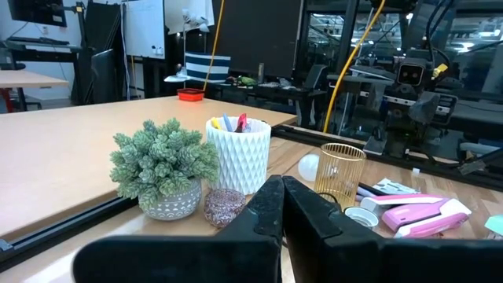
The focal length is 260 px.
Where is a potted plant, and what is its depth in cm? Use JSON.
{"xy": [163, 160], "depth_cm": 33.6}
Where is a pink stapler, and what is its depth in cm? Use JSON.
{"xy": [420, 215], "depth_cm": 39.8}
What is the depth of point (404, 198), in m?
0.43
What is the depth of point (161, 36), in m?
4.09
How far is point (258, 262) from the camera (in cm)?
3.4
